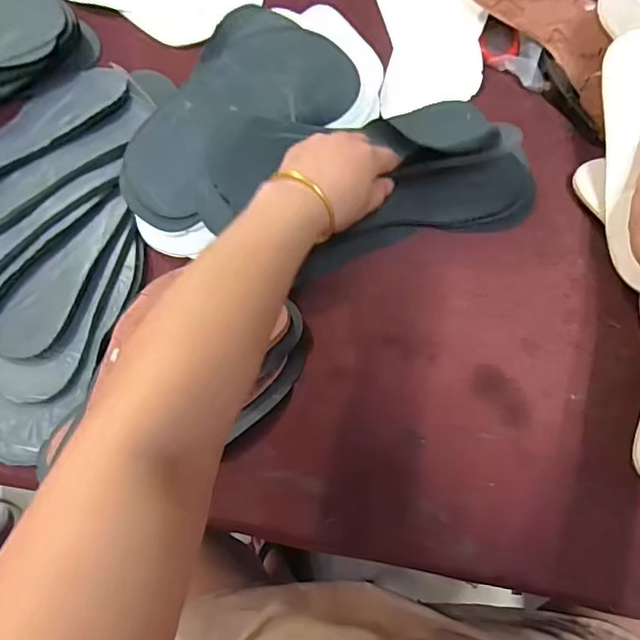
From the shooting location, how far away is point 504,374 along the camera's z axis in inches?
17.35

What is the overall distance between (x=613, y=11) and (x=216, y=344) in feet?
1.501

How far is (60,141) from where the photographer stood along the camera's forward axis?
54.5 cm

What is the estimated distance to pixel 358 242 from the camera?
50.7 cm

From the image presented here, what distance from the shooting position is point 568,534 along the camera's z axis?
38.7 cm

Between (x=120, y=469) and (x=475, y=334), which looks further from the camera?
(x=475, y=334)

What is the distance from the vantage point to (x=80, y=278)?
19.39 inches

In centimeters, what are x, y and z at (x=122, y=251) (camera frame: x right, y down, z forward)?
(-18.2, -6.0, 51.1)

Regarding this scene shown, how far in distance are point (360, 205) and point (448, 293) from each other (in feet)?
0.415

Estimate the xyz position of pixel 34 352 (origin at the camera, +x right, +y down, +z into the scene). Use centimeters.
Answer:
(-24.5, 3.3, 46.9)

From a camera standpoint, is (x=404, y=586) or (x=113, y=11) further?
(x=404, y=586)

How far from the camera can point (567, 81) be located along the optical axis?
526 mm

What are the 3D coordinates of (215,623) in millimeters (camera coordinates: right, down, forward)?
(-101, 299, 473)

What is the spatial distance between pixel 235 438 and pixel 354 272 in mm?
194

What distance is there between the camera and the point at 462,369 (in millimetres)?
448

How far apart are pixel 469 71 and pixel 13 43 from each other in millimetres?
471

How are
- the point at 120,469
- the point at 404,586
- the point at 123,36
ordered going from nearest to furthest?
the point at 120,469 < the point at 123,36 < the point at 404,586

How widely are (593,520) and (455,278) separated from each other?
0.816 feet

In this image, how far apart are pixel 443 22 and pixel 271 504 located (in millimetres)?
541

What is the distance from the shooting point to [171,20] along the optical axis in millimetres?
647

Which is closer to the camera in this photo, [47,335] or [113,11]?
[47,335]

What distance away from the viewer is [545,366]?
440 mm

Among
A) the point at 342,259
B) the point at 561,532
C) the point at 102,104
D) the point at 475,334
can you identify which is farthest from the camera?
the point at 102,104
